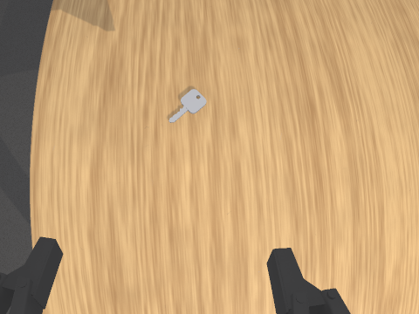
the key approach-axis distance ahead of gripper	7 inches
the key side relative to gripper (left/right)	right
